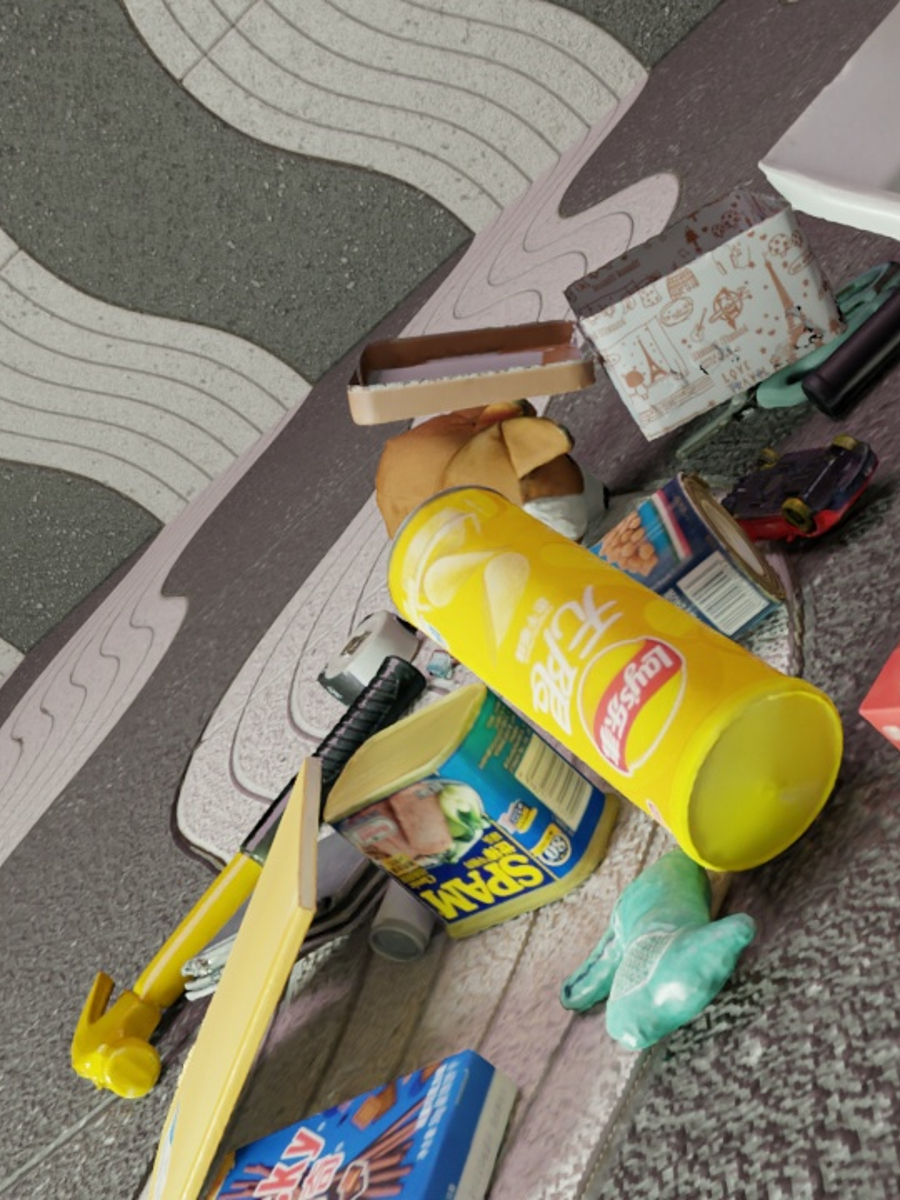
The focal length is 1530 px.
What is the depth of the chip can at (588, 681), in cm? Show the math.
Opposite edges: (424, 503), (809, 827)
Physical size parallel to the image plane ≈ 19.3 cm
Apparent size = √((809 − 424)² + (827 − 503)²) = 503 px
Distance from the camera = focal length × physical size / apparent size = 1530 × 19.3 / 503 = 58.7 cm
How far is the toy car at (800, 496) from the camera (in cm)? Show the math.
Opposite edges: (730, 490), (866, 490)
Physical size parallel to the image plane ≈ 6.3 cm
Apparent size = 866 − 730 = 136 px
Distance from the camera = focal length × physical size / apparent size = 1530 × 6.3 / 136 = 70.9 cm
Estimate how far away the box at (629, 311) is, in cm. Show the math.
Opposite edges: (355, 424), (803, 235)
Physical size parallel to the image plane ≈ 28.0 cm
Apparent size = √((803 − 355)² + (424 − 235)²) = 486 px
Distance from the camera = focal length × physical size / apparent size = 1530 × 28.0 / 486 = 88.1 cm
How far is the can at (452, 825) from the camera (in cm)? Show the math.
Opposite edges: (382, 730), (565, 895)
Physical size parallel to the image plane ≈ 10.5 cm
Apparent size = √((565 − 382)² + (895 − 730)²) = 246 px
Distance from the camera = focal length × physical size / apparent size = 1530 × 10.5 / 246 = 65.3 cm
